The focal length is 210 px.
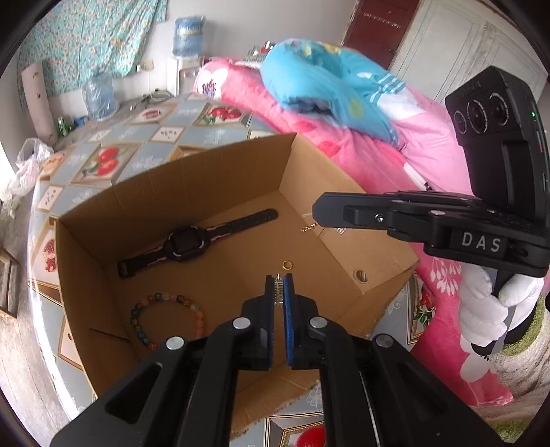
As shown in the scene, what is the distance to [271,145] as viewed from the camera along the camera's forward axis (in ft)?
0.805

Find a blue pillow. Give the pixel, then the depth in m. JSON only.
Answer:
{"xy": [326, 83], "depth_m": 0.364}

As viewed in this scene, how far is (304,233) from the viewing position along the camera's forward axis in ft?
0.995

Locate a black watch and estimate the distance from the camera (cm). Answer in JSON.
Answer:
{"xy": [187, 242], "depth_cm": 24.2}

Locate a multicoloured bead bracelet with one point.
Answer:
[164,320]

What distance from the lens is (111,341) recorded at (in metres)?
0.131

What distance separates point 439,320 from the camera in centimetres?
28.5

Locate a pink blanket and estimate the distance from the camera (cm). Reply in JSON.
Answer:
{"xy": [361, 147], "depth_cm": 42.7}

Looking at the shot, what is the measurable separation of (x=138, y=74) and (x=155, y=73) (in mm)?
165

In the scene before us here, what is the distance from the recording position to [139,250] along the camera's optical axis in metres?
0.230

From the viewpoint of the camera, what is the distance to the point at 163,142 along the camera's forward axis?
1.157 ft

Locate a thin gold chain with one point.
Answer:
[309,227]

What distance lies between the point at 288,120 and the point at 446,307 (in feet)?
1.709

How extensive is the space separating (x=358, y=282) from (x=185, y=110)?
533 millimetres

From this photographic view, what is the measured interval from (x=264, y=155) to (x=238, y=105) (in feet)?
1.182

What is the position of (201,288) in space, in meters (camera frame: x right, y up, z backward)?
(-0.086, -0.066, -0.229)

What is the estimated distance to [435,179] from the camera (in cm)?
41.1

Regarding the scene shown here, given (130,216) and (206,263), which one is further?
(206,263)

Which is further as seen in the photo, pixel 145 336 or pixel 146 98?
pixel 146 98

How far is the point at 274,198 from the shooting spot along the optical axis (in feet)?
1.073

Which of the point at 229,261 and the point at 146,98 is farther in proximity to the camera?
the point at 146,98

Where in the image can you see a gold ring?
[286,265]

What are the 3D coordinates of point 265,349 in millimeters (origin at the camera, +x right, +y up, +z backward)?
(-4, -45, -72)
